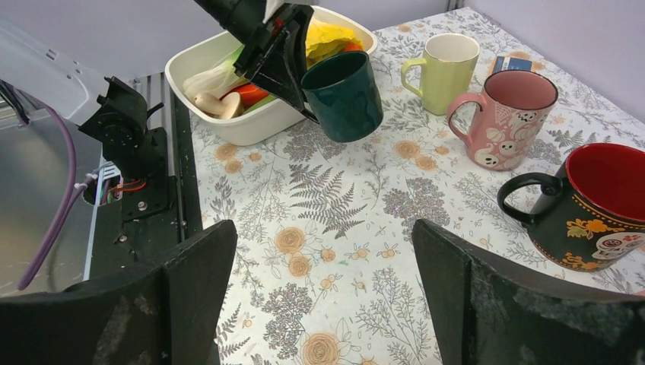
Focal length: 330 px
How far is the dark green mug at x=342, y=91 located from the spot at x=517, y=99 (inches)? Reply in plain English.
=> About 10.4 inches, straight-line.
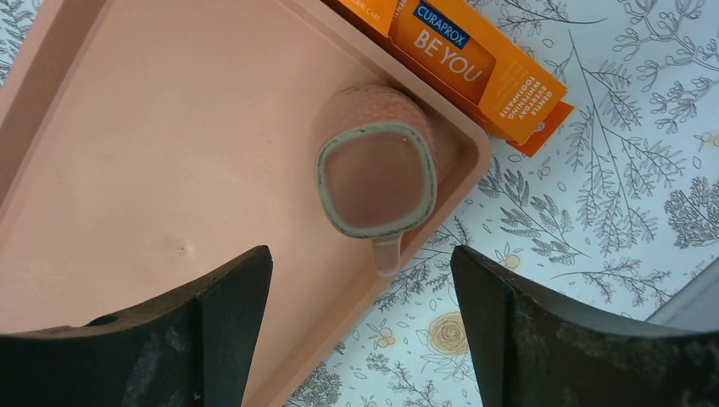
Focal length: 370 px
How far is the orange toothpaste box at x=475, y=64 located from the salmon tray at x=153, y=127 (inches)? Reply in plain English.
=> About 7.4 inches, straight-line.
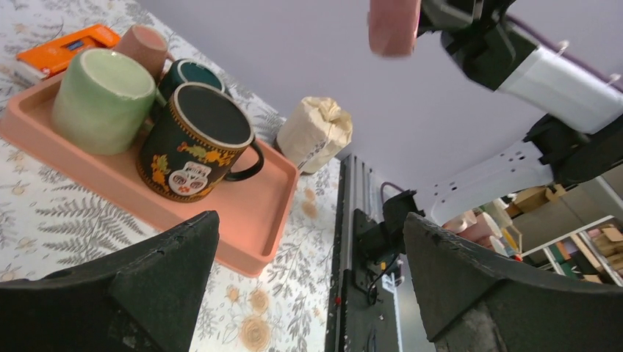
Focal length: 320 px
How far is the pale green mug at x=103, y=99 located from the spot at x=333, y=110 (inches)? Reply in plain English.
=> About 15.4 inches, straight-line.
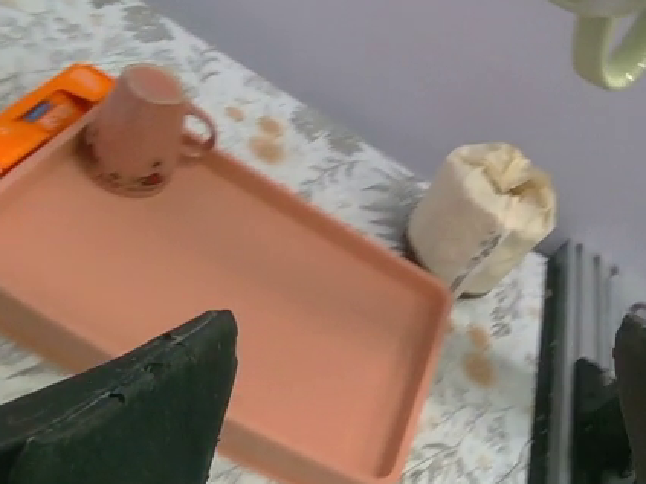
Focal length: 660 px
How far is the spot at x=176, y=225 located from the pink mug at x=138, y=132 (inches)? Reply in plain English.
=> About 3.2 inches, straight-line.
